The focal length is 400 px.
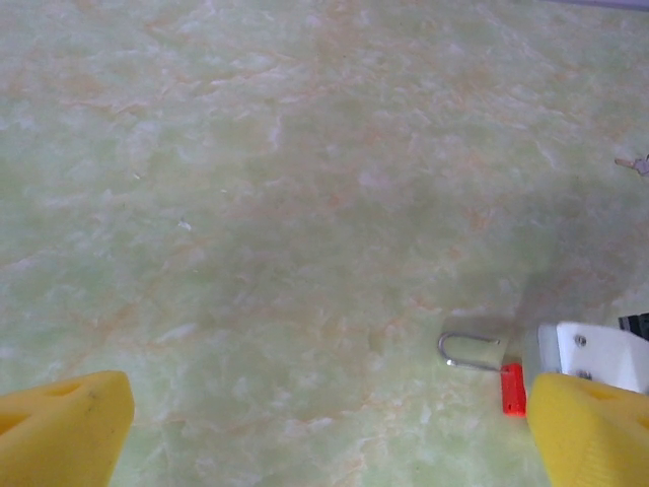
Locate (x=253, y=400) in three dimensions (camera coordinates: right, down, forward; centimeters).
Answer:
(-5.1, 11.3, 28.5)

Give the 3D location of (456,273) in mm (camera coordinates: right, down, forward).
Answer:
(122, 28, 366)

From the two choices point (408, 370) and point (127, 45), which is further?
point (127, 45)

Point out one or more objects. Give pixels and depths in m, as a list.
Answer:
- padlock [513,390]: 0.317 m
- key [636,161]: 0.488 m

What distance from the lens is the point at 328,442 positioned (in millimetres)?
284

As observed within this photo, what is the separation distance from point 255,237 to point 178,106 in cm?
15.3

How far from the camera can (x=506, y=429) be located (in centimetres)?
31.6

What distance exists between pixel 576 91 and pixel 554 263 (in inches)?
10.73

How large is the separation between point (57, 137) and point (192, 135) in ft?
0.36

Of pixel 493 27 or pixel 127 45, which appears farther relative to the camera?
pixel 493 27

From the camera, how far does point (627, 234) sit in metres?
0.43

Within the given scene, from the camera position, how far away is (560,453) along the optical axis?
7.8 cm

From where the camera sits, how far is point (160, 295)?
30.1cm

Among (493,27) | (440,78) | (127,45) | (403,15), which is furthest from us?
(493,27)

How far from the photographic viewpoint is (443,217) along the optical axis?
38.8cm

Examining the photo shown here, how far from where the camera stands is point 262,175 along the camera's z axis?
0.36 meters

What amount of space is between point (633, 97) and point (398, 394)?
539 mm

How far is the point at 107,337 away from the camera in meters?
0.28
